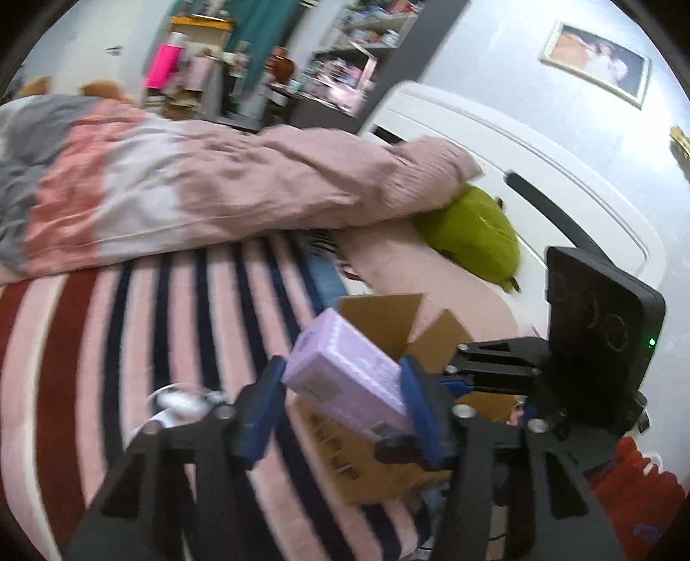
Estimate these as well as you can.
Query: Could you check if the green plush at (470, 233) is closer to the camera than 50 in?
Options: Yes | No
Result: Yes
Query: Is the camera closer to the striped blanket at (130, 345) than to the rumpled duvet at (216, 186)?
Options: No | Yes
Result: Yes
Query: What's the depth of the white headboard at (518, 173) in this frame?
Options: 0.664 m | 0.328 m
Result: 0.664 m
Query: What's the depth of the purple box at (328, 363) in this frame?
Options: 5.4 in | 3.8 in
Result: 3.8 in
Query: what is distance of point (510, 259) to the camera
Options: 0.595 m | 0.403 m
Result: 0.595 m
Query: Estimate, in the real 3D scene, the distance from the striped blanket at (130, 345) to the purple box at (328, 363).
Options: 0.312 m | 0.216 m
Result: 0.312 m
